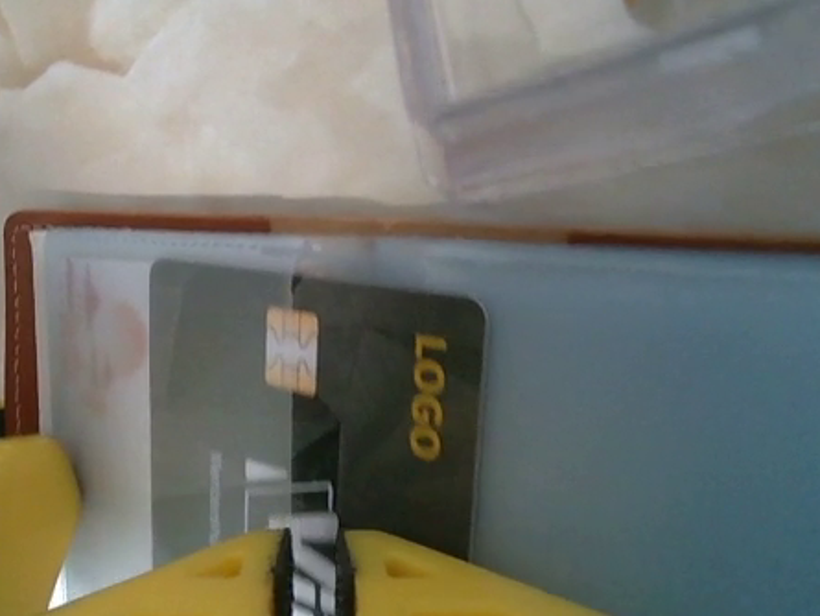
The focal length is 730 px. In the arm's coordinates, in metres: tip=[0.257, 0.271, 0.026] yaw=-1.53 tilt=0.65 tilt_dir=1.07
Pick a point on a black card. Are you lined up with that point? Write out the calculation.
Black card: pixel (367, 377)
Where the gripper would land, going straight down: (344, 543)
Offset right in the picture ≈ 0.004 m
Offset up in the picture ≈ 0.024 m
Picture right, in the arm's axes = (cos(yaw), sin(yaw)) = (cos(-1.53), sin(-1.53)) = (0.041, -0.999)
Picture up, in the arm's axes = (-sin(yaw), cos(yaw)) = (0.999, 0.041)
Move = offset right × picture right + offset up × picture up = 0.004 × (0.041, -0.999) + 0.024 × (0.999, 0.041) = (0.024, -0.003) m
Target = tip + move = (0.257, 0.271) + (0.024, -0.003) = (0.281, 0.268) m
Length of the move = √(0.024² + (-0.003)²) = 0.024 m
Lined up (within 0.02 m)? 0.024 ≥ 0.02, so no
